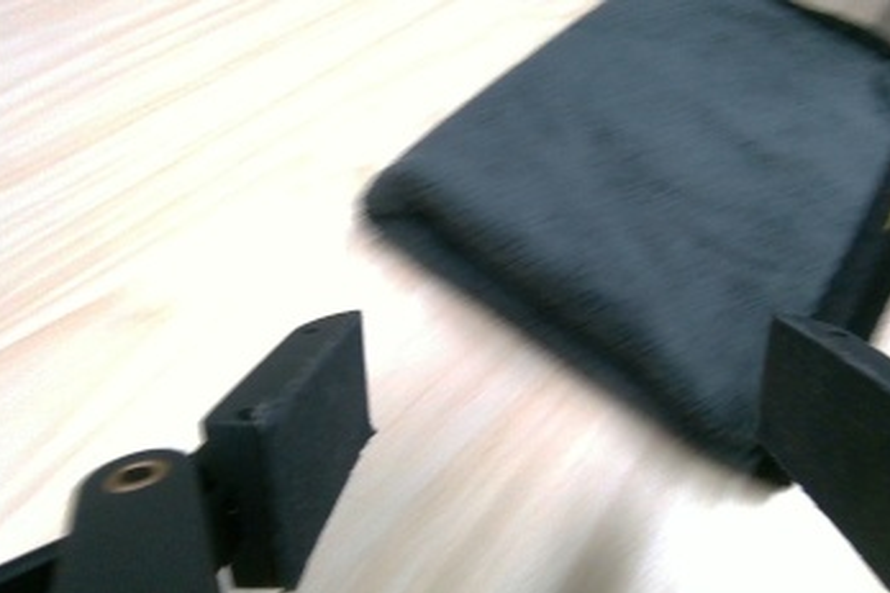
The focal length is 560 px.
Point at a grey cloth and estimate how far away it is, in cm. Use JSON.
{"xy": [637, 198], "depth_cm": 19.0}
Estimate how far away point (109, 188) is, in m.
0.188
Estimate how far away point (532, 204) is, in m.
0.177
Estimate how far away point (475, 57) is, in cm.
24.3
